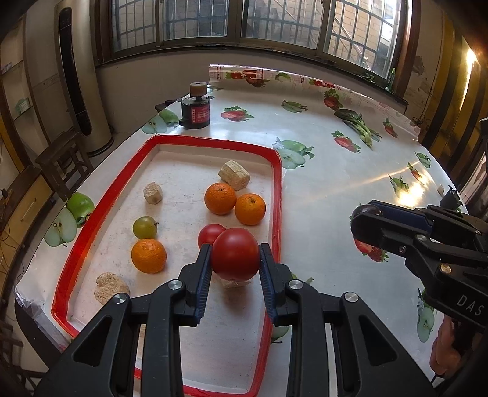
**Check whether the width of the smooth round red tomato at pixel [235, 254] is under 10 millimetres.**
nope

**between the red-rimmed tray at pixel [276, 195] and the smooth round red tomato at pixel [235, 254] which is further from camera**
It would be the red-rimmed tray.

